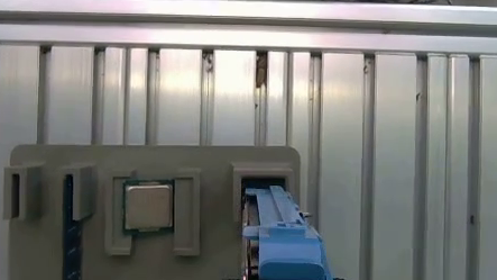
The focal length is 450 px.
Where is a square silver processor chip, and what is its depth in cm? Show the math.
Location: (150, 206)
Edges: (148, 182), (148, 231)
Apparent size = 231 - 182 = 49 px
Actual size ≈ 3.3 cm
Distance from the camera = focal length · actual size / apparent size = 450 · 3.3 / 49 = 30.3 cm
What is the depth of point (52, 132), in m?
0.33
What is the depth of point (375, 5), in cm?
33.1
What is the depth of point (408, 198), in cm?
33.0
